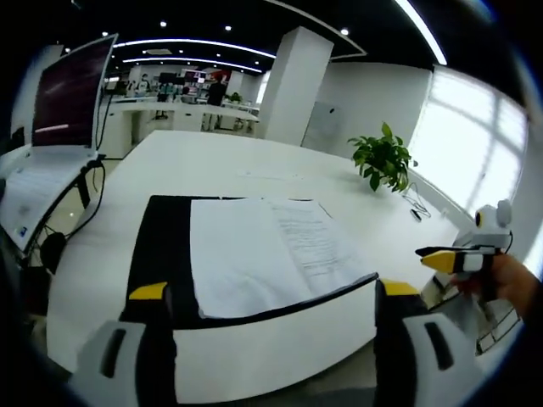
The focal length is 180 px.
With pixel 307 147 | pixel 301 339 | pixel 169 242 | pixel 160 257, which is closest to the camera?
pixel 301 339

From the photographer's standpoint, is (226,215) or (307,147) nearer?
(226,215)

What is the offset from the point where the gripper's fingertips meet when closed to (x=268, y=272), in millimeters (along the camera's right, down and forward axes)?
(-11, 59, 171)

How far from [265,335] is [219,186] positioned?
0.40m

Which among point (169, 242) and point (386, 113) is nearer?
point (169, 242)

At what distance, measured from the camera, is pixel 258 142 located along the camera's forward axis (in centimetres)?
105.4

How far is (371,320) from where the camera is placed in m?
0.24

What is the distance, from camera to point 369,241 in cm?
45.9

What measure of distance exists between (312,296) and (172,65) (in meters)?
7.80

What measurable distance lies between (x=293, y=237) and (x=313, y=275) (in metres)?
0.10

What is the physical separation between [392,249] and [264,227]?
402 millimetres

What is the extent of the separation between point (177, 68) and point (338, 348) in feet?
25.83

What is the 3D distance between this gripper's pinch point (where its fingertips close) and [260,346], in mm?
148

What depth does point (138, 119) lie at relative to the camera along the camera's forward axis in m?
2.15

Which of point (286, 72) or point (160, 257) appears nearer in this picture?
point (160, 257)

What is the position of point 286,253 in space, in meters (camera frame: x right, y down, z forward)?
(0.025, 0.097, 0.333)

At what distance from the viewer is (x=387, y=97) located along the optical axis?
2085 mm

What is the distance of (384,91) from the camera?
210.4 cm

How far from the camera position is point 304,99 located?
265.2 cm

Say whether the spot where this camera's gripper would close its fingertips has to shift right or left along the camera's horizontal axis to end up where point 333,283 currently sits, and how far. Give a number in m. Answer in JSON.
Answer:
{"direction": "right", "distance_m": 0.106}

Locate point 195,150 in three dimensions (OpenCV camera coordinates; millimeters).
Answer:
(-334, -228, 696)

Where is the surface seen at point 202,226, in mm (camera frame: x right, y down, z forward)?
(-145, 48, 343)

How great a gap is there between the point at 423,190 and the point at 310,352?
2490 mm

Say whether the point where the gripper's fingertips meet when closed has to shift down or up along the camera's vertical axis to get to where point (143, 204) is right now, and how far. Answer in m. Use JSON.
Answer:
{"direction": "up", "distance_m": 0.055}

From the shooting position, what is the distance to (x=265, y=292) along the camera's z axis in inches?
9.95

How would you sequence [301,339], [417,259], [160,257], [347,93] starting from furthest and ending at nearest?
[347,93] > [417,259] > [160,257] > [301,339]

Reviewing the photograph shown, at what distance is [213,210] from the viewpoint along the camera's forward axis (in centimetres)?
39.4
